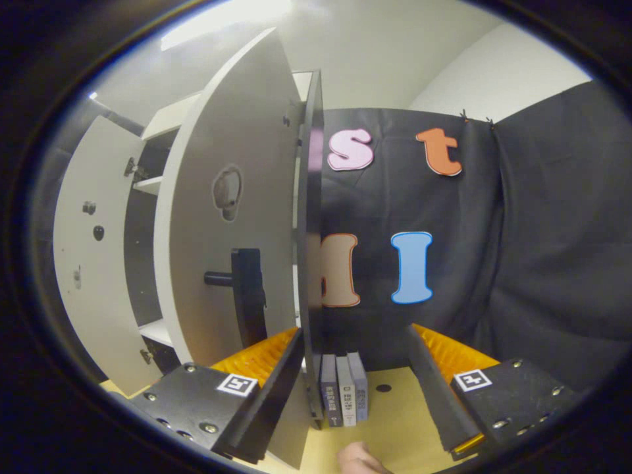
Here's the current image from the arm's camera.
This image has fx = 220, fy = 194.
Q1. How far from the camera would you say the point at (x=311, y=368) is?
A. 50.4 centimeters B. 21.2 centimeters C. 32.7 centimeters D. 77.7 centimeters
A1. C

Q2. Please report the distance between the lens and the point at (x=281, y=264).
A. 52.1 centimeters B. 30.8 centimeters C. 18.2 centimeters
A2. B

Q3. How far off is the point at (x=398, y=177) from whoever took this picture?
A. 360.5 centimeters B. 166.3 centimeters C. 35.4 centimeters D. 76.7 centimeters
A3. D

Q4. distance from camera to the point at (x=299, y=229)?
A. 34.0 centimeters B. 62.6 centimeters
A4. A

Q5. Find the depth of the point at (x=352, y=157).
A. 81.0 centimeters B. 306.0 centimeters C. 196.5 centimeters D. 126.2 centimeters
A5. A

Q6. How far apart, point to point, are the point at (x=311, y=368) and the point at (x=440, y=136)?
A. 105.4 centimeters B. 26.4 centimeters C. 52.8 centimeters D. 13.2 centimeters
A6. A

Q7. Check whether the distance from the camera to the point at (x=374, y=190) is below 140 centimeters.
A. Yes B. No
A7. A

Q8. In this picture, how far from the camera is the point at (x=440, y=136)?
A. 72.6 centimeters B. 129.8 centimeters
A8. A

